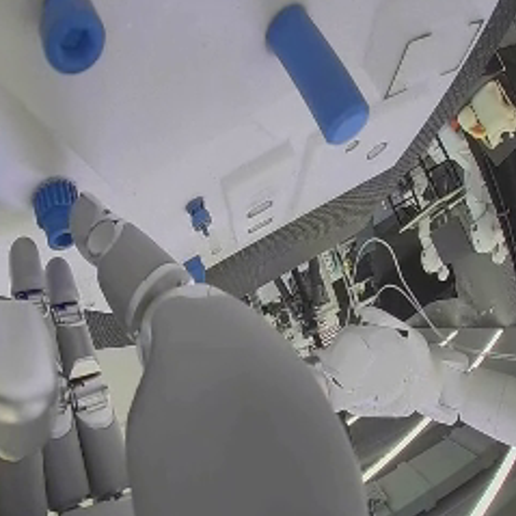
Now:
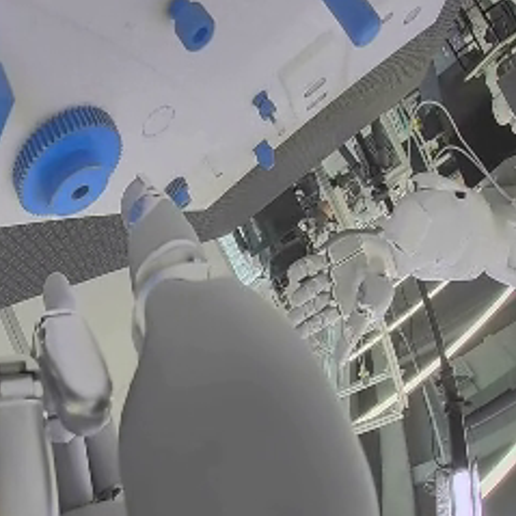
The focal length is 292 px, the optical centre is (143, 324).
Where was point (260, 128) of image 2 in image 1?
[191, 240]
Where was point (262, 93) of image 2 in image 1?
[198, 200]
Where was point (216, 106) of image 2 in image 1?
[137, 199]
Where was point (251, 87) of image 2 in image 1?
[185, 189]
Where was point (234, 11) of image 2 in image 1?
[166, 65]
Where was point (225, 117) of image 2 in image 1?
[148, 216]
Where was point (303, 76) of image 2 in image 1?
[248, 191]
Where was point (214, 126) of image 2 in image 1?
[133, 224]
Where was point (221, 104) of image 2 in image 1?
[143, 198]
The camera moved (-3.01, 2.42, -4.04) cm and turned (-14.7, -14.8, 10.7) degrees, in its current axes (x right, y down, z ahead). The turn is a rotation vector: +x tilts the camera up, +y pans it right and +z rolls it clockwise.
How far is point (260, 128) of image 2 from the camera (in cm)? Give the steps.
Same point in image 1: (191, 240)
Lens distortion: too large to triangulate
Depth by eye ~ 24.7 cm
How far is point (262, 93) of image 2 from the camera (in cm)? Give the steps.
Same point in image 1: (198, 200)
Lens distortion: too large to triangulate
Depth by eye ~ 18.8 cm
